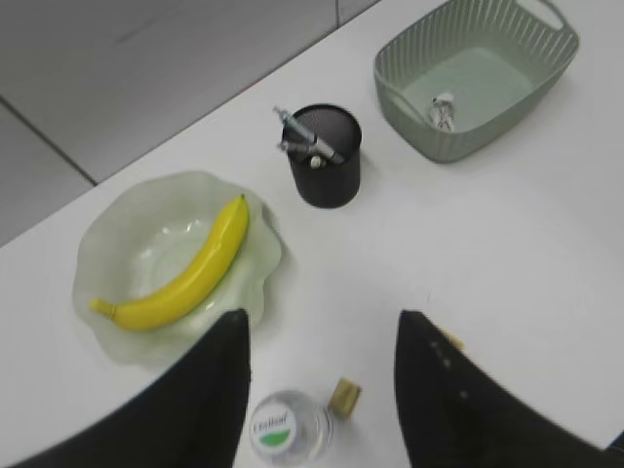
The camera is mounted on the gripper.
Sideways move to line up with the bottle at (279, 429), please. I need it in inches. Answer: My estimate is 1.0 inches left.
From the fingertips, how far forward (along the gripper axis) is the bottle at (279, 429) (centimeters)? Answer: 14.0 centimeters along the approach axis.
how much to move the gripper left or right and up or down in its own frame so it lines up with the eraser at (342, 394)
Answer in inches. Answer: Move the gripper 1.0 inches right and 9.8 inches down.
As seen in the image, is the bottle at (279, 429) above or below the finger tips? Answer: In the image, the bottle at (279, 429) is below the finger tips.
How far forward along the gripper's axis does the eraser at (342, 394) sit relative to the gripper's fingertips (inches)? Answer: Around 10.6 inches to go.
